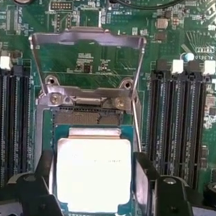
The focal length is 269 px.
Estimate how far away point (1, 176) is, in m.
0.207
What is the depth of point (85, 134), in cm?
15.1
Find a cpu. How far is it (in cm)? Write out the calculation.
Position in the image: (94, 176)
Endpoints: (92, 213), (94, 127)
Apparent size = sqrt((94 - 92)**2 + (213 - 127)**2) = 86 px
Actual size ~ 4.5 cm
Distance = focal length * actual size / apparent size = 269 * 4.5 / 86 = 14.1 cm
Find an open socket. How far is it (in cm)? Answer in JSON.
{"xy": [86, 118], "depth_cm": 19.3}
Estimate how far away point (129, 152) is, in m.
0.142
